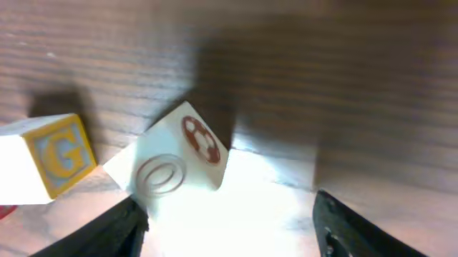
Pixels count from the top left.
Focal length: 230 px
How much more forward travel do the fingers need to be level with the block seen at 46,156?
0.7 cm

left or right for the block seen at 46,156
left

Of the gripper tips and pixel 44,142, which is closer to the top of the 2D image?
pixel 44,142

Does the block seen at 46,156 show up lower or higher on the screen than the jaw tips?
higher

